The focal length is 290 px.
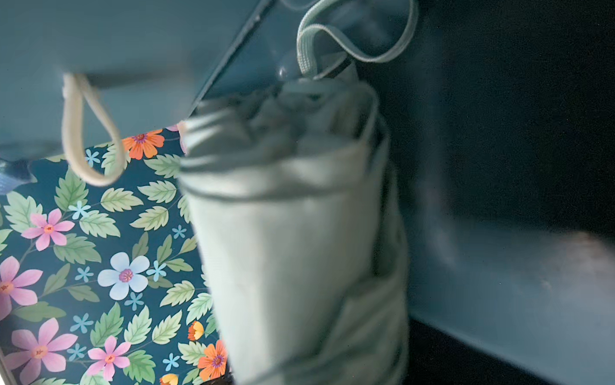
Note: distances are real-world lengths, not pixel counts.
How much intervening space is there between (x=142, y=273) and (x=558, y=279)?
2.222ft

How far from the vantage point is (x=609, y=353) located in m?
0.098

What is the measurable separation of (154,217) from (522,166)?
65.1 centimetres

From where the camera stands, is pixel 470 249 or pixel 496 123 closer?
pixel 496 123

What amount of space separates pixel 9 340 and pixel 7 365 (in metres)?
0.039

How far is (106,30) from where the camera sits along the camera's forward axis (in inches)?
1.90

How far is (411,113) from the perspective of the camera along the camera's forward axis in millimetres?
125

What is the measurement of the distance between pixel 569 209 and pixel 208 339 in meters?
0.740

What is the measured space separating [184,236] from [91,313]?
0.209m

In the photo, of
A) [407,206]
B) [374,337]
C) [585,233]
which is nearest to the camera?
[374,337]

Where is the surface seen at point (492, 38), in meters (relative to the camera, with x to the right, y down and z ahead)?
(0.059, -0.046, 0.093)

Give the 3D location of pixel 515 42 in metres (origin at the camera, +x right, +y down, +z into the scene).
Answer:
(0.064, -0.043, 0.088)

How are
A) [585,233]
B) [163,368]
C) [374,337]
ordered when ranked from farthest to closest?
[163,368]
[585,233]
[374,337]

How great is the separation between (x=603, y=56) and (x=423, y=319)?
13.1 cm

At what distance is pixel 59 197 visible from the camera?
52.4 centimetres

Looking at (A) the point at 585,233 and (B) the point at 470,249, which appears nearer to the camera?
(A) the point at 585,233

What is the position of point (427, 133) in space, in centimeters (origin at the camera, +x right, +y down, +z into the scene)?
(5.1, -2.3, 12.3)

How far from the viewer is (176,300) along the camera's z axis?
0.645 meters

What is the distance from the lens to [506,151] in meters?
0.101

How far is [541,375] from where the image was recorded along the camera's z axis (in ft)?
0.391

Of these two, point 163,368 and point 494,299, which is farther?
point 163,368

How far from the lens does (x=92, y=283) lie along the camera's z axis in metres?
0.560

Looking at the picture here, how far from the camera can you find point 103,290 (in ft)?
1.873
